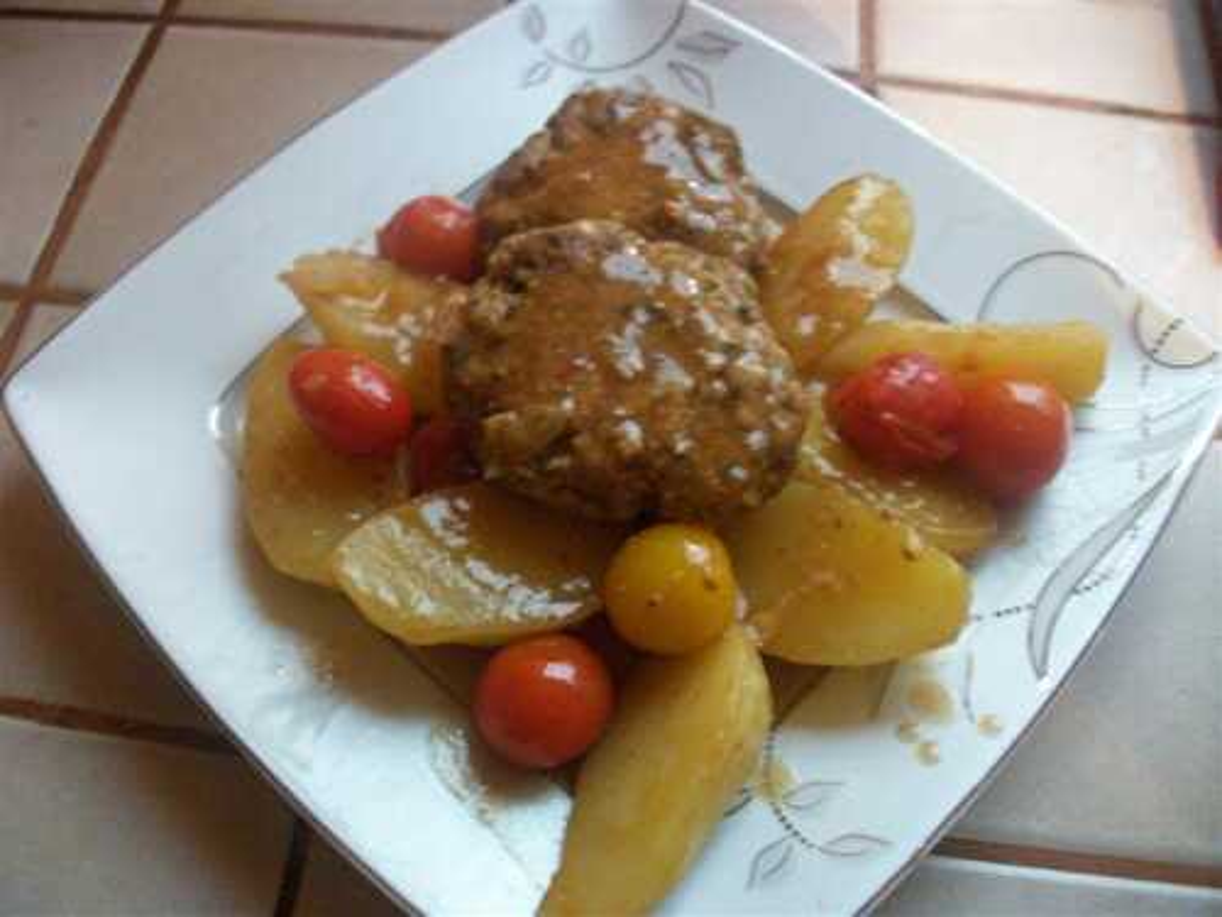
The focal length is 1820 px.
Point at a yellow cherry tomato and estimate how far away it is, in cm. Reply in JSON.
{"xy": [670, 590], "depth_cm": 40.1}
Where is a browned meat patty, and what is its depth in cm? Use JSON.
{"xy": [624, 377], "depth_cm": 42.3}
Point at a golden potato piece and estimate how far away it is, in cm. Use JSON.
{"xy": [472, 568], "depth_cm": 41.8}
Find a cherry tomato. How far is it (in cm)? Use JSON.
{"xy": [543, 700], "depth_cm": 39.7}
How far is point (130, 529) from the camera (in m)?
0.433
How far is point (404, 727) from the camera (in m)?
0.412
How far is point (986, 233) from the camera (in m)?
0.495
